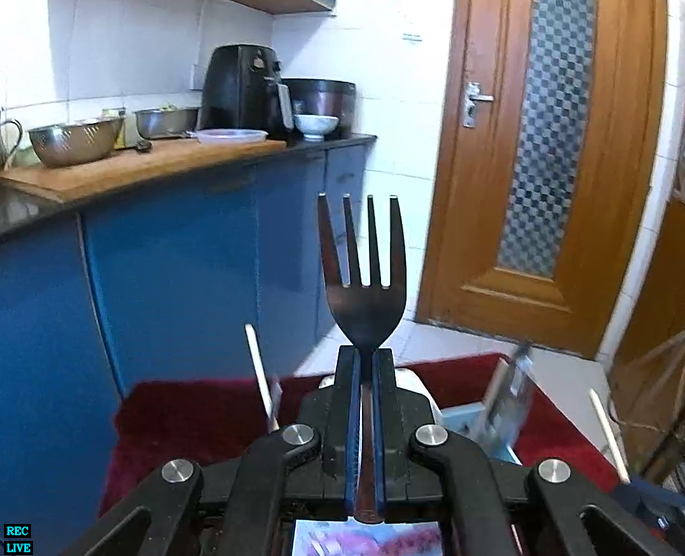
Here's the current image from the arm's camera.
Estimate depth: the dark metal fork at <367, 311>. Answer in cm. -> About 12.7 cm.
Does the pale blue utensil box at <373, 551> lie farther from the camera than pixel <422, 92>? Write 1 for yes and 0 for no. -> 0
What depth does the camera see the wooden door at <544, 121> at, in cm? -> Its depth is about 125.2 cm.
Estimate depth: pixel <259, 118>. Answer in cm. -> About 110.0 cm.
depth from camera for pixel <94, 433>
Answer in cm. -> Estimated at 55.2 cm.
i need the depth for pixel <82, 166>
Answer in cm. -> 57.4 cm or so.
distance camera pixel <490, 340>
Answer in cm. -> Looks like 163.4 cm.
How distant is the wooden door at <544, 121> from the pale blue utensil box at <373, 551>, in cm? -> Somewhere around 148.3 cm.
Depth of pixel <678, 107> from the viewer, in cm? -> It's roughly 95.1 cm from the lens.
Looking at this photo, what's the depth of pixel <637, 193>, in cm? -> It's roughly 118.1 cm from the lens.
